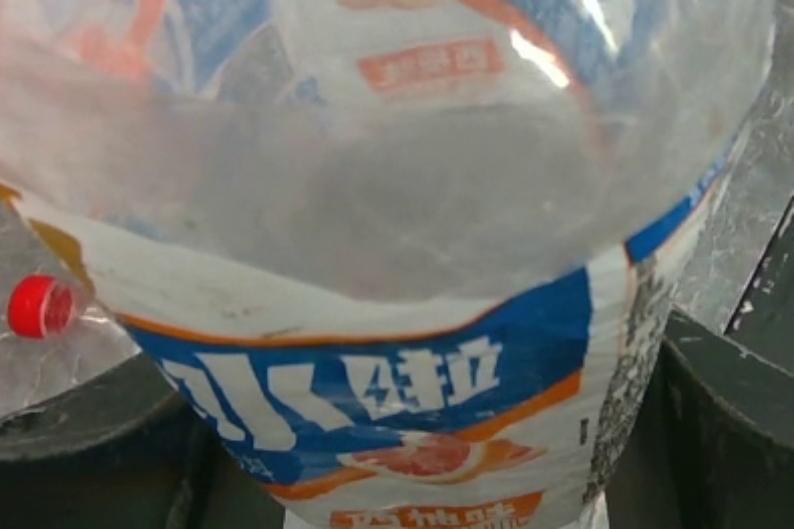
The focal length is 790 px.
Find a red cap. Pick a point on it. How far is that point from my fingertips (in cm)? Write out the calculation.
Where the fingertips would meet: at (449, 277), depth ≈ 14.9 cm
Red cap: at (39, 310), depth ≈ 38.4 cm
Ahead = object depth - fingertip depth = 38.4 - 14.9 = 23.5 cm
Right of the fingertips ≈ -20.5 cm
Down from the fingertips ≈ 4.8 cm
Distance = √(ahead² + right² + down²) = √(23.5² + (-20.5)² + 4.8²) = 31.6 cm
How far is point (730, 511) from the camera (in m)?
0.073
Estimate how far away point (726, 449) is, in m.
0.074
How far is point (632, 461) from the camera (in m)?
0.111
